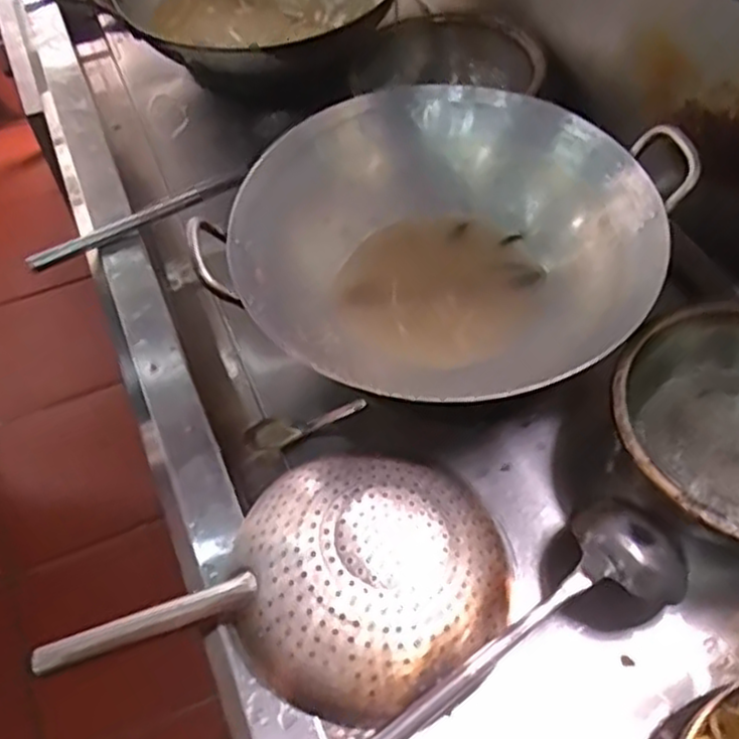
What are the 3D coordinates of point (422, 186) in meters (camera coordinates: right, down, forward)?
(0.073, -0.252, 1.031)

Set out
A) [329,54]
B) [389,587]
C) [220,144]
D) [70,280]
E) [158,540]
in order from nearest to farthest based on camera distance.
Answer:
1. [389,587]
2. [329,54]
3. [220,144]
4. [158,540]
5. [70,280]

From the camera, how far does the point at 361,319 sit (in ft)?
3.147

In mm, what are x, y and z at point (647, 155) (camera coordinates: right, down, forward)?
(344, -264, 924)

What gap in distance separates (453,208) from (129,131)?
2.072 ft

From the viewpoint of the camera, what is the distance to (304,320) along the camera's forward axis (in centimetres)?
88.9

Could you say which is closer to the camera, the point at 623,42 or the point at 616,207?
the point at 616,207

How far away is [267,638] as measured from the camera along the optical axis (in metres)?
0.685

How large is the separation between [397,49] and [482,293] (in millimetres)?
457

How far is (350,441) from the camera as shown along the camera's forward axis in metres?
0.880

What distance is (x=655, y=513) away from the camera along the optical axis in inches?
33.21

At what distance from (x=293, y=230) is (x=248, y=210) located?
67mm

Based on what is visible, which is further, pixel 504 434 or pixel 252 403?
pixel 252 403

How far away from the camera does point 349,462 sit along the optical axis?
2.565 ft

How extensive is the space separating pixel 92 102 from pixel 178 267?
0.413 metres

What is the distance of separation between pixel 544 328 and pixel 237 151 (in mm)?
703

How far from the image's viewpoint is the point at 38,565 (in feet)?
5.389

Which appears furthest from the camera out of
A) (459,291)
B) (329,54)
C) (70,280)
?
(70,280)

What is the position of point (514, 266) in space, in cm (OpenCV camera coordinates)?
(19.7, -14.0, 101.4)

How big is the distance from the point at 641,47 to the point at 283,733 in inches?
37.84

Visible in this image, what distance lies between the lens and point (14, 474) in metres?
1.755

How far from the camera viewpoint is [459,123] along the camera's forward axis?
974mm

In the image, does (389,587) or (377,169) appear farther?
(377,169)
